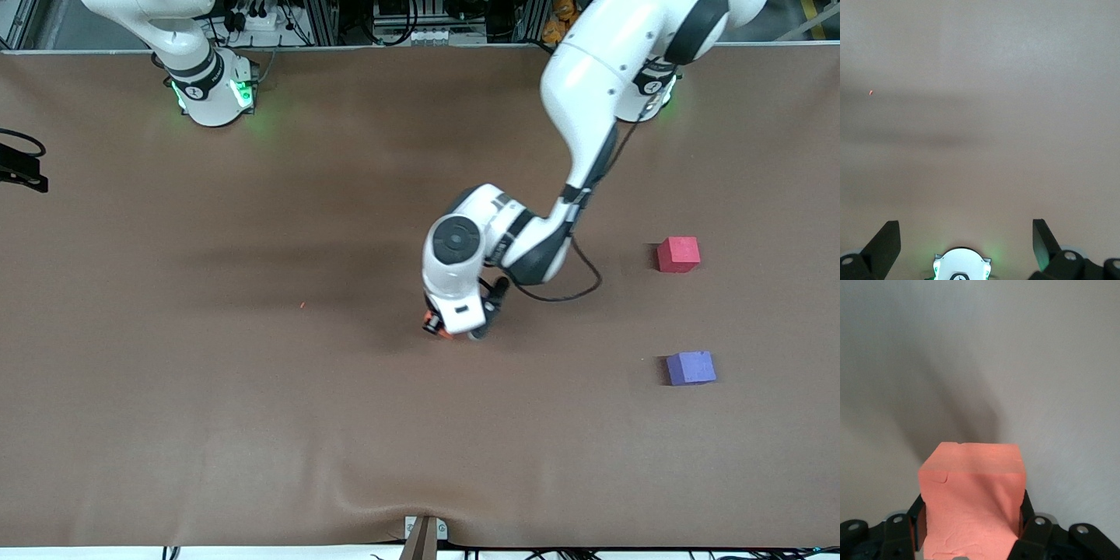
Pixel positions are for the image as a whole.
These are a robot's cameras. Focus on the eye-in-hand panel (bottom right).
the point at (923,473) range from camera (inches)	5.0
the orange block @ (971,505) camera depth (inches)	5.1
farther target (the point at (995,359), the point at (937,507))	point at (995,359)
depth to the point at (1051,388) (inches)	8.0
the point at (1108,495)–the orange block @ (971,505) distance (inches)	6.3
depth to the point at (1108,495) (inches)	8.5
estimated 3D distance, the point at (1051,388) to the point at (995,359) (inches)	2.2
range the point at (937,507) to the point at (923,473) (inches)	0.9
